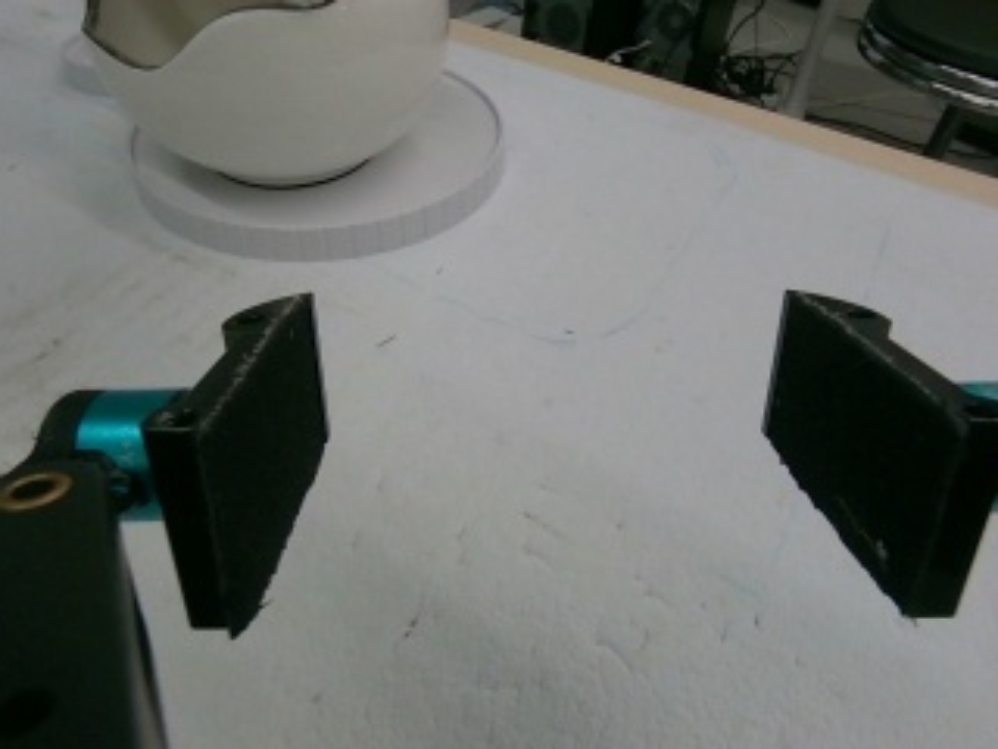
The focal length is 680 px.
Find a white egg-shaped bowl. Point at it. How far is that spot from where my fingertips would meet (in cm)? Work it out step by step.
Where the fingertips would meet: pixel (545, 413), depth: about 11.2 cm
White egg-shaped bowl: pixel (279, 92), depth: about 22.3 cm
Forward = object depth - fingertip depth = 22.3 - 11.2 = 11.1 cm
Right of the fingertips: about -7.9 cm
Down from the fingertips: about -10.0 cm
Distance = sqrt(forward^2 + right^2 + down^2) = sqrt(11.1^2 + (-7.9)^2 + (-10.0)^2) = 16.9 cm
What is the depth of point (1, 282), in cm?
24.9
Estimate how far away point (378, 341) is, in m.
0.236
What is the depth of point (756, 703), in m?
0.159
